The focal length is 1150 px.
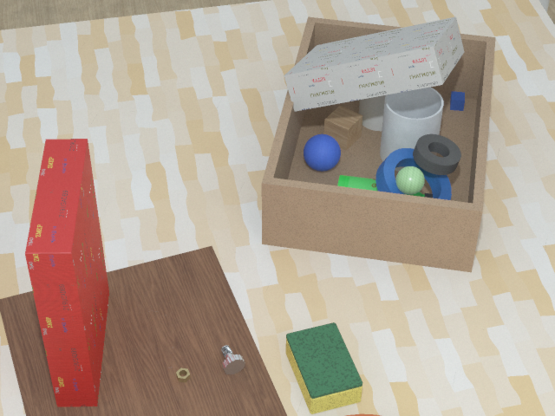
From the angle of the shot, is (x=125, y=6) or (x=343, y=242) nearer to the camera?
(x=343, y=242)

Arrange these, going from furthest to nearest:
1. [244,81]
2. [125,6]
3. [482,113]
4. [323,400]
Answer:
[125,6] > [244,81] > [482,113] > [323,400]

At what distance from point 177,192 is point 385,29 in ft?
1.40

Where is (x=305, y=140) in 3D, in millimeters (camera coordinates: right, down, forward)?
(44, -106, 1818)

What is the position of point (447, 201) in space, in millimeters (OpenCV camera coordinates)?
(229, -9, 1552)

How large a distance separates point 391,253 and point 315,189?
0.15 metres

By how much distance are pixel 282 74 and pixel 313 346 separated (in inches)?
24.32

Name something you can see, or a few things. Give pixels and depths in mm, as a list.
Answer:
- bolt [231,361]: 1468 mm
- cube [457,100]: 1861 mm

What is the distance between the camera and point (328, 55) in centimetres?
172.9

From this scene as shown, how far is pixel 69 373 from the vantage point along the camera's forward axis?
1.40 metres

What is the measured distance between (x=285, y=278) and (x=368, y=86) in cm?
30.1

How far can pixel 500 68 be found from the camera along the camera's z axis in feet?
6.43

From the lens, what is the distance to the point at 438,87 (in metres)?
1.89

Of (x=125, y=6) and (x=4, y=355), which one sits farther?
(x=125, y=6)

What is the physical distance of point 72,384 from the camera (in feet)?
4.65

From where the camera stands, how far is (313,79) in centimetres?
167.6

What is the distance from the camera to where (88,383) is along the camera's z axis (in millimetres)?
1416

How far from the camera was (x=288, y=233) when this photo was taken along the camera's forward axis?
1634 mm
